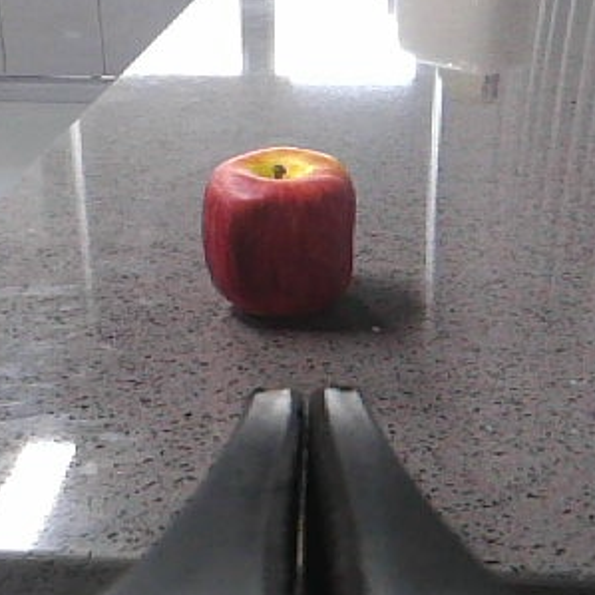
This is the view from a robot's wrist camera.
Question: How wide does the apple near 279,205 measure?
(1) 6.3 cm
(2) 4.0 cm
(3) 2.6 cm
Answer: (1)

